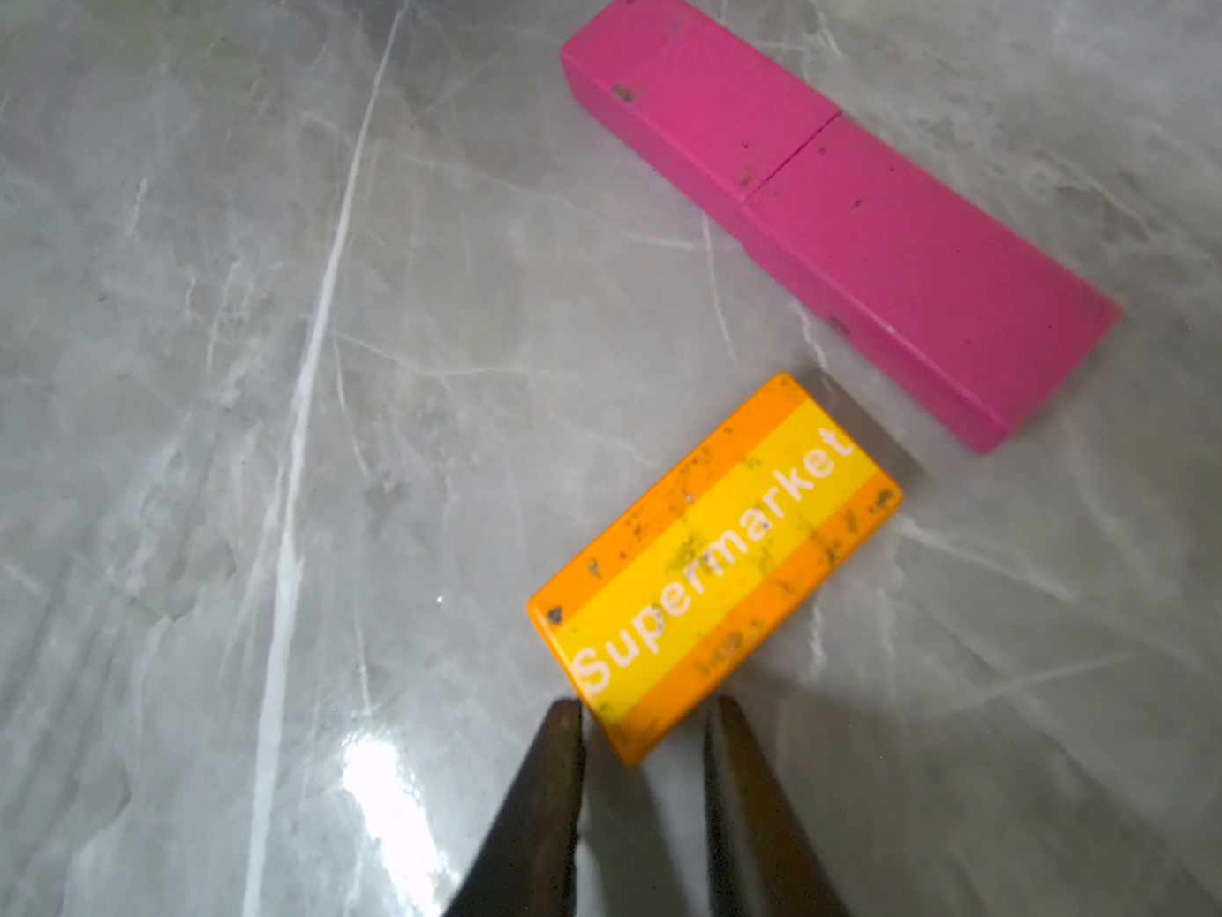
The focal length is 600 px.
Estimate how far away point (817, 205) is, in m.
0.112
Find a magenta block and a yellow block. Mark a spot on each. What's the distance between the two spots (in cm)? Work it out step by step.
Magenta block: at (963, 312), depth ≈ 10.1 cm
Yellow block: at (669, 599), depth ≈ 9.3 cm
Offset across the image ≈ 6.6 cm
Depth offset = 10.1 - 9.3 = 0.8 cm
Straight-line distance = sqrt(offset across the image^2 + depth offset^2) = sqrt(6.6^2 + 0.8^2) = 6.6 cm
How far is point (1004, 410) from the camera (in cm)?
9.4
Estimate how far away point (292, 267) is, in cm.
14.8
